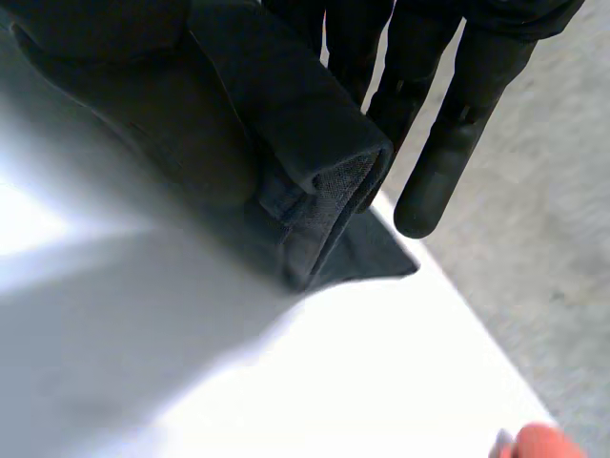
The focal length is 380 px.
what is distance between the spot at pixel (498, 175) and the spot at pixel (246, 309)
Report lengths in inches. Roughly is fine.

18

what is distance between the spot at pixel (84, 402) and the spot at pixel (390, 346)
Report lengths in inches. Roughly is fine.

9

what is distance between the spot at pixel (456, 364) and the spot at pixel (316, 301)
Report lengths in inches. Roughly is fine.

8

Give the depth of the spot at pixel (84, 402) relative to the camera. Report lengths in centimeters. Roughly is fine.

13

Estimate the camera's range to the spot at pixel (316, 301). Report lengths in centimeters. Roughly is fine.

26

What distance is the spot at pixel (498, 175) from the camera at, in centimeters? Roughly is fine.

52

